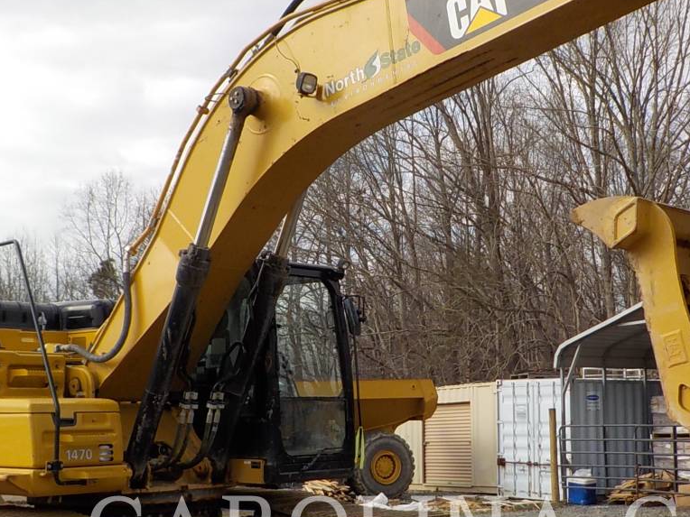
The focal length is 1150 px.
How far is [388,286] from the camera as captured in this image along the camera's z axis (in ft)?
89.0

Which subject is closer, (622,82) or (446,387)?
(446,387)

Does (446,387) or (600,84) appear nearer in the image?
(446,387)

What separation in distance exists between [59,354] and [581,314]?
724 inches

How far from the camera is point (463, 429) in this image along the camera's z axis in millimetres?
18652

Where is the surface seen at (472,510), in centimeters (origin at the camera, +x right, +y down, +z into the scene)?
(176, 347, 1562)

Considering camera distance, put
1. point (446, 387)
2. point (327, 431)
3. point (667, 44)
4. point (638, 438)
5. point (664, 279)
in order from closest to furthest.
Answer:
point (664, 279) < point (327, 431) < point (638, 438) < point (446, 387) < point (667, 44)

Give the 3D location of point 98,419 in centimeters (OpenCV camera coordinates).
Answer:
(-138, 91, 653)

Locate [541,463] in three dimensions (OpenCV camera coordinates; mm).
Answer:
(2937, 3068, 16941)

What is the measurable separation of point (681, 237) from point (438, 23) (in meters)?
1.54

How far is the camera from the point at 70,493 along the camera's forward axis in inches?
251

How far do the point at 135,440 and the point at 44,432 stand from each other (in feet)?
1.76

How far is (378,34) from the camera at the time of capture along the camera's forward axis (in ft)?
18.0

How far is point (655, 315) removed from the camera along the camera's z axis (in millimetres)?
4321

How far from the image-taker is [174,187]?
21.4 ft

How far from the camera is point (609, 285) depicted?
23692 mm

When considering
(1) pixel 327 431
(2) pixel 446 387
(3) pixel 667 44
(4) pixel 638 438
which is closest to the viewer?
(1) pixel 327 431

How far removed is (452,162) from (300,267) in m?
19.1

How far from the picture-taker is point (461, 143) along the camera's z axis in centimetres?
2590

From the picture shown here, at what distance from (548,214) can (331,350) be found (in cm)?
1739

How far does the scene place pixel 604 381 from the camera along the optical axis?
659 inches

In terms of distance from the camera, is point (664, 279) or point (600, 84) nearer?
point (664, 279)

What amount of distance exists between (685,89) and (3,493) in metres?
19.6
